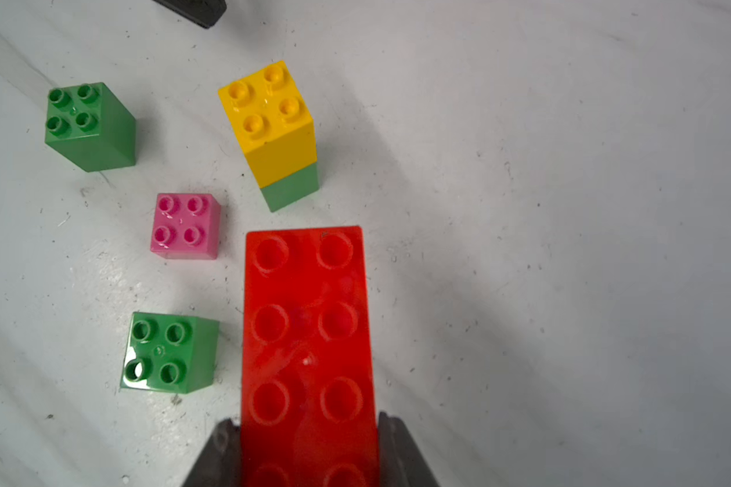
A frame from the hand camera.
Q1. Working left-to-right across the frame, which of the small green studded plastic cube near [88, 123] and the yellow cube near [262, 103] gets handled last, the small green studded plastic cube near [88, 123] or the yellow cube near [262, 103]? Format: JSON
A1. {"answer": "the yellow cube"}

Q2. Ranked by vertical place in the image, with rank 1 nearest the top edge, which of the small pink studded plastic cube near [189, 215] or the small green studded plastic cube near [88, 123] has the lower-numbered rank? Format: JSON
A2. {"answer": "the small green studded plastic cube"}

